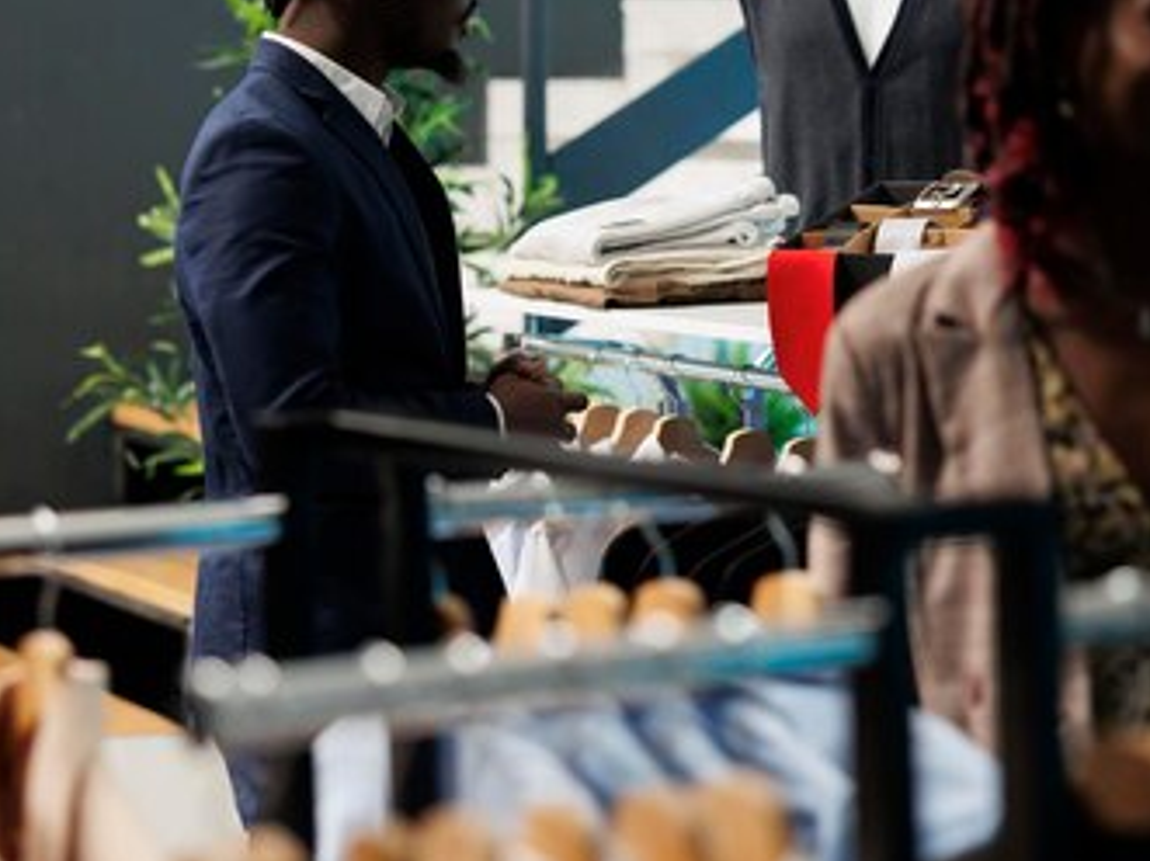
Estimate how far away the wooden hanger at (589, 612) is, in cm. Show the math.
Edge pixels: (559, 612), (627, 612)
Actual span ≈ 4.0 cm
Span in the image = 627 - 559 = 68 px
Focal length ≈ 3380 px
Depth = focal length · actual span / span in the image = 3380 · 4.0 / 68 = 198.8 cm
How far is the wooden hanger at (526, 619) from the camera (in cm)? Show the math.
Edge pixels: (496, 623), (554, 623)
Actual span ≈ 3.5 cm
Span in the image = 554 - 496 = 58 px
Depth = focal length · actual span / span in the image = 3380 · 3.5 / 58 = 204.0 cm
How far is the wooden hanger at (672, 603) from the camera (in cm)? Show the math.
Edge pixels: (631, 600), (705, 601)
Actual span ≈ 4.4 cm
Span in the image = √((705 - 631)² + (601 - 600)²) = 74 px
Depth = focal length · actual span / span in the image = 3380 · 4.4 / 74 = 201.0 cm
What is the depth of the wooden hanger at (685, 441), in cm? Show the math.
Edge pixels: (655, 441), (716, 451)
Actual span ≈ 7.3 cm
Span in the image = √((716 - 655)² + (451 - 441)²) = 62 px
Depth = focal length · actual span / span in the image = 3380 · 7.3 / 62 = 398.0 cm
